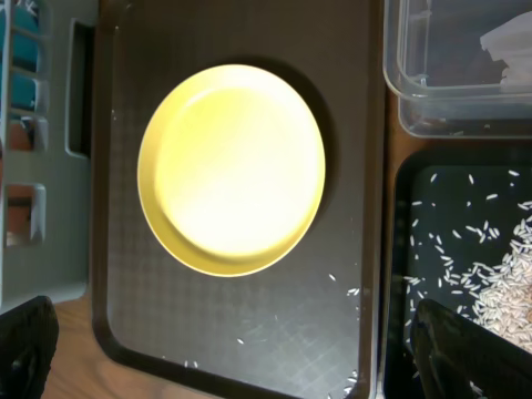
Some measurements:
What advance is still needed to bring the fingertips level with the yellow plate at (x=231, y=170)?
0.242 m.
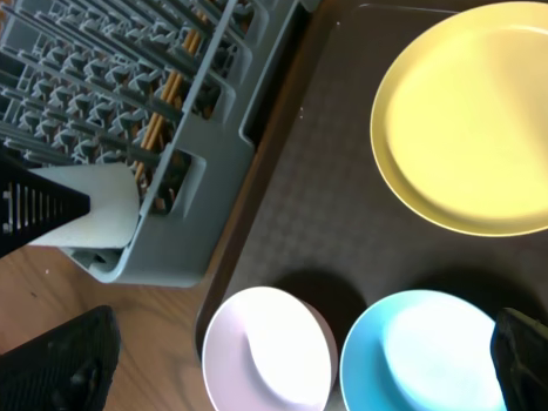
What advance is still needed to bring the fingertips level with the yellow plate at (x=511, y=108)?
0.231 m.
